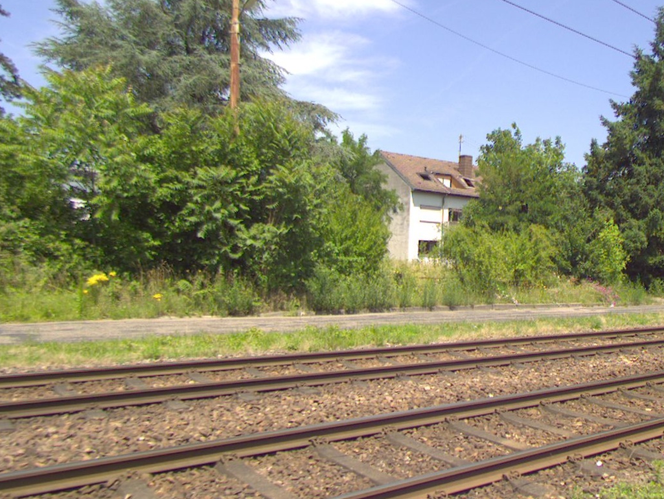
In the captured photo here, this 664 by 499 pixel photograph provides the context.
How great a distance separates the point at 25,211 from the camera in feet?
60.7

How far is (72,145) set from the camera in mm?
16348

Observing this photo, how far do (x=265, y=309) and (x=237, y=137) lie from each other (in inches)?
175

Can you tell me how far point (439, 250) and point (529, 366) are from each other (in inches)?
570

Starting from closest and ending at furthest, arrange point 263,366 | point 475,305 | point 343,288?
point 263,366 < point 343,288 < point 475,305

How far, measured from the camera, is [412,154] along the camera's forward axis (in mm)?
58556

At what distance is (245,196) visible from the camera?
17602 mm

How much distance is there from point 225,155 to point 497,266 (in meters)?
10.0

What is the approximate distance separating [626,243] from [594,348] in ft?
68.7

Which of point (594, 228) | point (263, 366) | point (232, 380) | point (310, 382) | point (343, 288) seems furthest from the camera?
point (594, 228)

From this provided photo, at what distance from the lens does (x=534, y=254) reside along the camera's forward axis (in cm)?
2447

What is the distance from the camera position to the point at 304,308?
58.9ft

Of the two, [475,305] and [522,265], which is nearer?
[475,305]

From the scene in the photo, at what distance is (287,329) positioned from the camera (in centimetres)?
1315

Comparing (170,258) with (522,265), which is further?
(522,265)

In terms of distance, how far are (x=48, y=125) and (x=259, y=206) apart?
17.4 feet

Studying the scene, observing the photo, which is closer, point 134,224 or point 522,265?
point 134,224

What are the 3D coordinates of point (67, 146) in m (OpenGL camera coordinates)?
(-5.92, 2.23, -16.02)

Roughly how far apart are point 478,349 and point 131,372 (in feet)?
18.5

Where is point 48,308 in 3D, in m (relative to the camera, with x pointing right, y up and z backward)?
(-5.97, -1.25, -14.94)

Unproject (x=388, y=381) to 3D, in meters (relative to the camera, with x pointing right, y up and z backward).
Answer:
(0.71, -1.56, -7.87)

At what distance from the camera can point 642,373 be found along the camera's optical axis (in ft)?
25.6

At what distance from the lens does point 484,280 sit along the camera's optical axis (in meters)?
23.0
